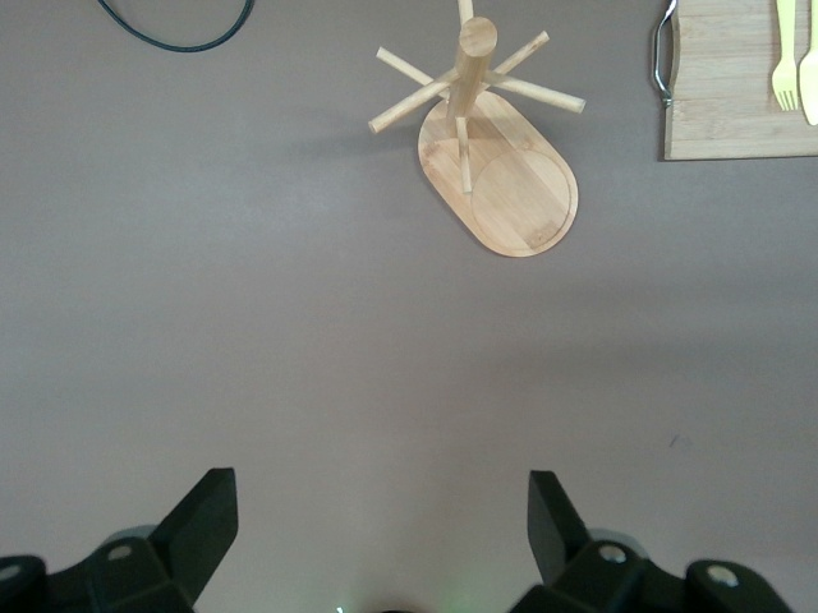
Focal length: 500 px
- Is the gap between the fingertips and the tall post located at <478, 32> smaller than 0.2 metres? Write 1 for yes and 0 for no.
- 0
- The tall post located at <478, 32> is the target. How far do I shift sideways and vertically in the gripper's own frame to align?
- right 0.051 metres, up 0.224 metres
